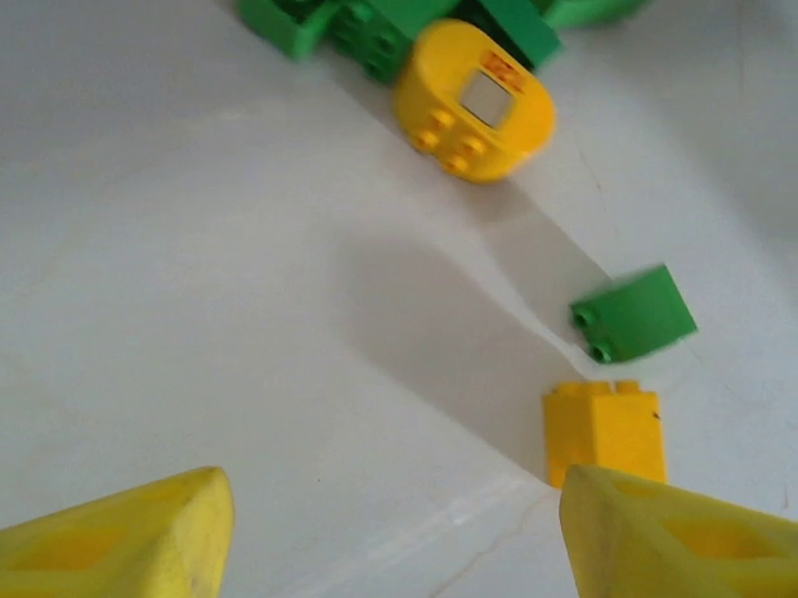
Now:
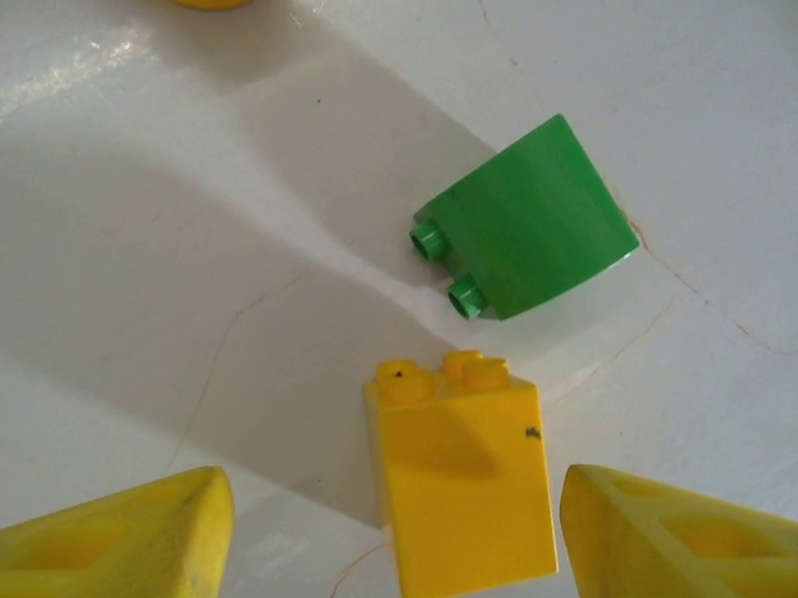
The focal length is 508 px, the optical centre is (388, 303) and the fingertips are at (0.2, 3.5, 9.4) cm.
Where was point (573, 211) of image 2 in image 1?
[666, 309]
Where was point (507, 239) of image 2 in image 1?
[634, 319]
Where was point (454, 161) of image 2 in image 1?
[589, 278]
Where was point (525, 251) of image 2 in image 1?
[643, 326]
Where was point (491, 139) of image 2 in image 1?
[606, 269]
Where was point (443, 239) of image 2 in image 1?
[596, 316]
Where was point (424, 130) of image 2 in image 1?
[575, 261]
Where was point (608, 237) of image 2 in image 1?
[681, 324]
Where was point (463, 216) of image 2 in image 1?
[611, 306]
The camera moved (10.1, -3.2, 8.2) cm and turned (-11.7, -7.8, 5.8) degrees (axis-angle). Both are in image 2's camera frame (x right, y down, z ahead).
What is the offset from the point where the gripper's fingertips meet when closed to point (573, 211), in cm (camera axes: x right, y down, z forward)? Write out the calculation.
Match in image 1: (666, 309)
Lens distortion: small
With the camera's turn undone = (666, 309) rotated by (11.7, 7.8, -5.8) degrees = (766, 164)
Disparity in x = 766 − 573 = 193 px
Pixels from centre = 766 − 388 = 378 px
Depth = (focal length × move right − pixels from centre × move ahead) ÷ disparity = (508 × 10.1 − 378 × 8.2) ÷ 193 = (5130.8 − 3099.6) ÷ 193 = 2031.2 ÷ 193 = 10.5 cm
Right of the camera = (x − centre x) × depth ÷ focal length = (573 − 388) × 10.5 ÷ 508 = 3.8 cm
Down from the camera = (y − centre y) × depth ÷ focal length = (211 − 303) × 10.5 ÷ 508 = -1.9 cm
Offset = (right, down, depth) − fingertips = (3.8, -1.9, 10.5) − (0.2, 3.5, 9.4) = (3.6, -5.4, 1.1) cm
Between the fingers? no
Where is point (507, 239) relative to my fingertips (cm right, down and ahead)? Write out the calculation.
Match in image 1: (634, 319)
Lens distortion: small
With the camera's turn undone = (634, 319) rotated by (11.7, 7.8, -5.8) degrees = (727, 180)
Disparity in x = 727 − 507 = 220 px
Pixels from centre = 727 − 388 = 339 px
Depth = (focal length × move right − pixels from centre × move ahead) ÷ disparity = (508 × 10.1 − 339 × 8.2) ÷ 220 = (5130.8 − 2779.8) ÷ 220 = 2351 ÷ 220 = 10.7 cm
Right of the camera = (x − centre x) × depth ÷ focal length = (507 − 388) × 10.7 ÷ 508 = 2.5 cm
Down from the camera = (y − centre y) × depth ÷ focal length = (239 − 303) × 10.7 ÷ 508 = -1.3 cm
Offset = (right, down, depth) − fingertips = (2.5, -1.3, 10.7) − (0.2, 3.5, 9.4) = (2.3, -4.8, 1.3) cm
Between the fingers? no
